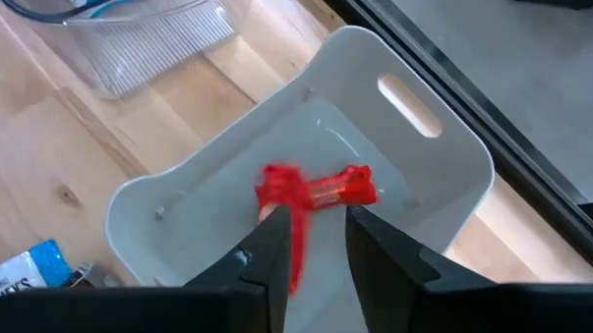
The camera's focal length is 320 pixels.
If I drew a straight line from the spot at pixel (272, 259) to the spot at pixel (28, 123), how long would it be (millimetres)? 236 millimeters
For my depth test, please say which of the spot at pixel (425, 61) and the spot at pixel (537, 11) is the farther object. the spot at pixel (537, 11)
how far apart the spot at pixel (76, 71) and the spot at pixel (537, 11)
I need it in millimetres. 2430 millimeters
